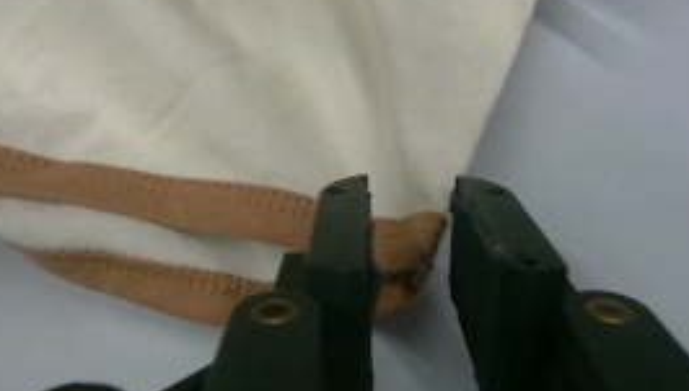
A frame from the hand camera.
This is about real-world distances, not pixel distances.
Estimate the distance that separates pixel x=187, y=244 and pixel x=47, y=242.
0.031 metres.
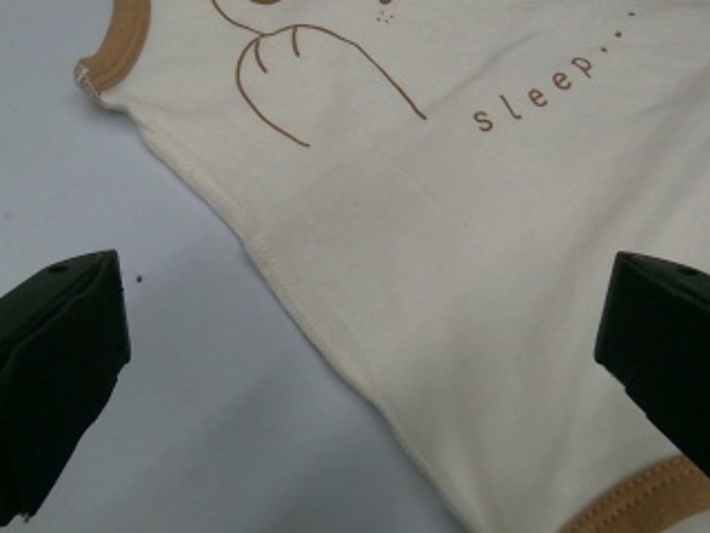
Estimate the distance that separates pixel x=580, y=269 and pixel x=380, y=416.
0.081 metres.
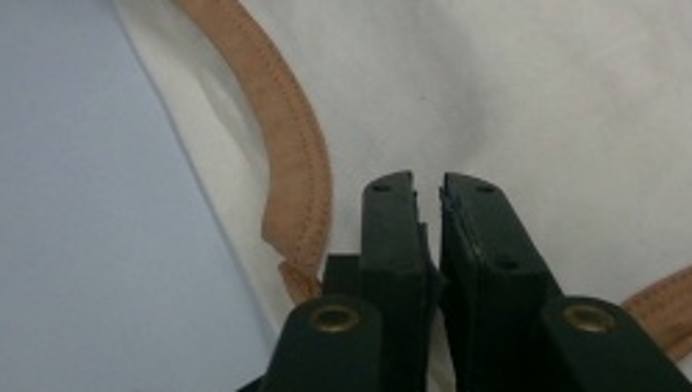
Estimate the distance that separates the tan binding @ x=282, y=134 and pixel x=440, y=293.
0.068 metres.
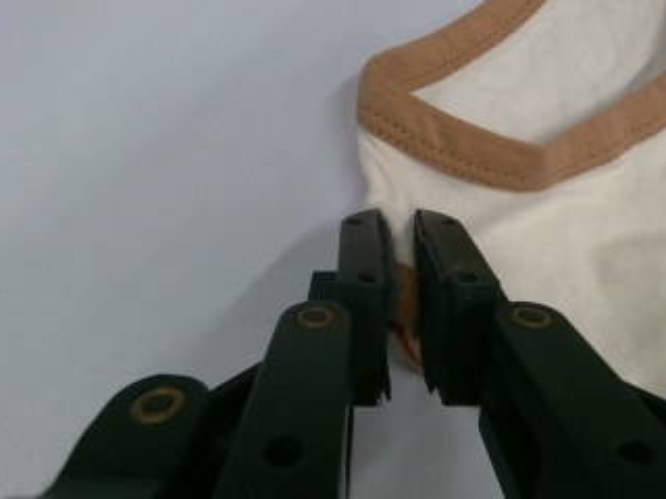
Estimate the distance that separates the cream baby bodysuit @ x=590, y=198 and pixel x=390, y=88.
0.056 metres.
